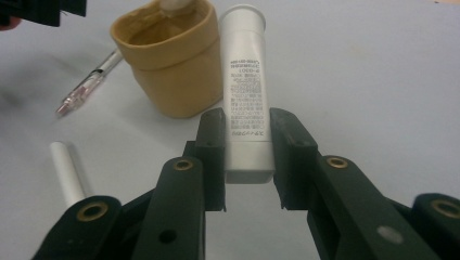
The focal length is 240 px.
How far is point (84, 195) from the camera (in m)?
0.17
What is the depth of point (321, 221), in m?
0.06
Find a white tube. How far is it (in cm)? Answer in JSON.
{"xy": [246, 92], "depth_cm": 9.0}
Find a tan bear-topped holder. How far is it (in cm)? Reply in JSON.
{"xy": [174, 65], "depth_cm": 16.6}
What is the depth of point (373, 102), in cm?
20.0
